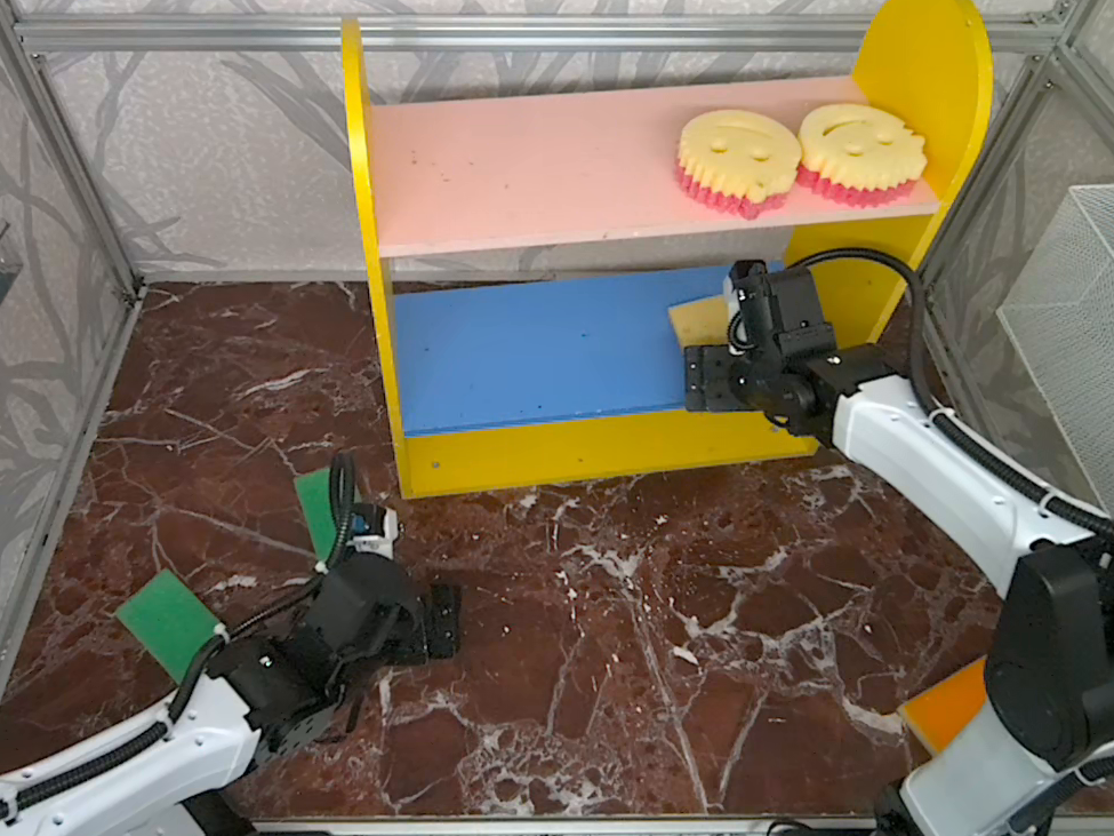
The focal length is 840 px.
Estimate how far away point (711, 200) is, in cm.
71.8
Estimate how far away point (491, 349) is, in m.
0.962
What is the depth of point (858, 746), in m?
0.832
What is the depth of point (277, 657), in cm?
63.1
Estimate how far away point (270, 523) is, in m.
0.988
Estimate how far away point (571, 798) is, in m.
0.799
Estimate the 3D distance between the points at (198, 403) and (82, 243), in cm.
29.3
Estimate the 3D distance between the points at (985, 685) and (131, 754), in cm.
52.2
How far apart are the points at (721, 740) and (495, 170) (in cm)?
59.7
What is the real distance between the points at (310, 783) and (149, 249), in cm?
78.2
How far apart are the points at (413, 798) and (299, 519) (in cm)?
32.9
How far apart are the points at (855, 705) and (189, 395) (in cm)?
86.2
